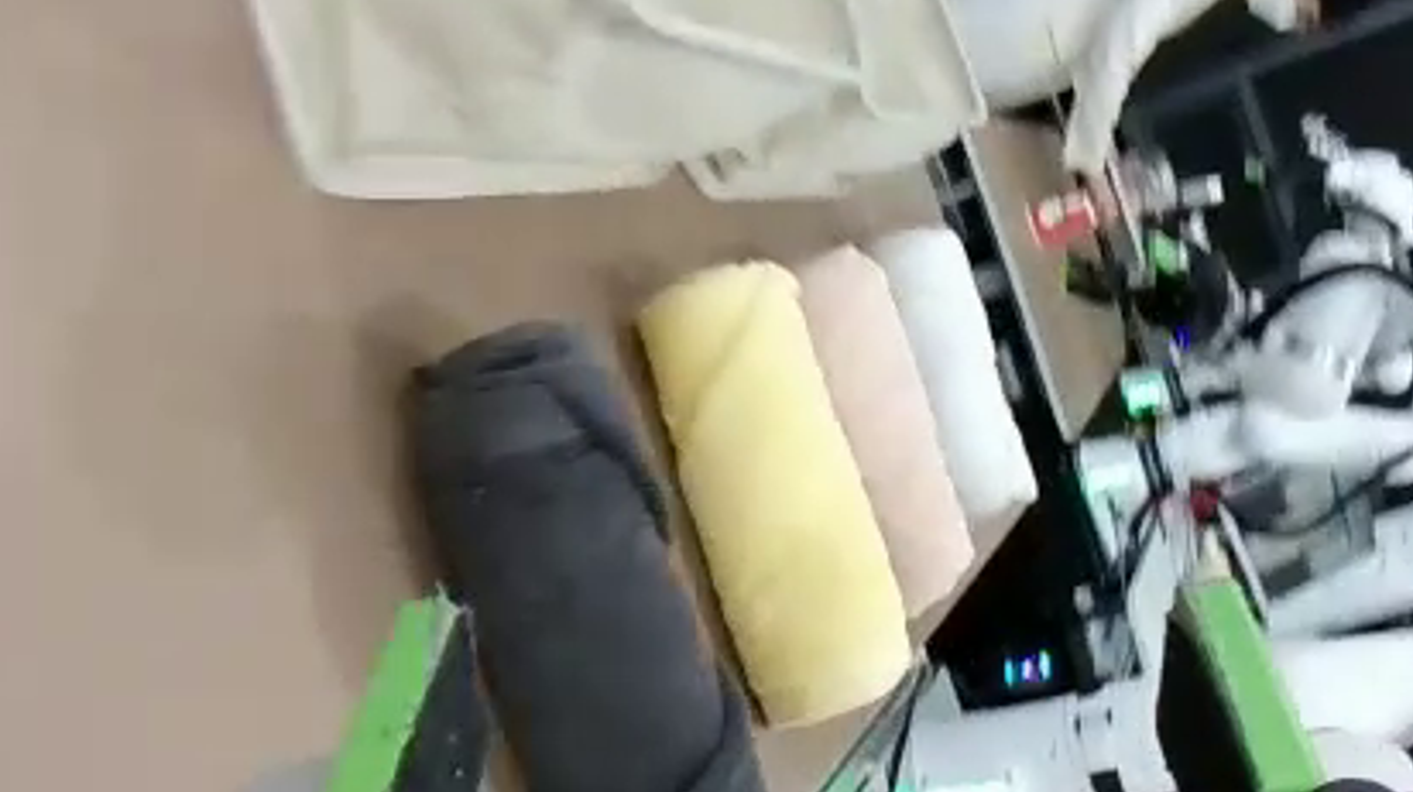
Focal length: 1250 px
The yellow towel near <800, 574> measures 7.6 cm across.
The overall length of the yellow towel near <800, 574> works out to 20.8 cm.
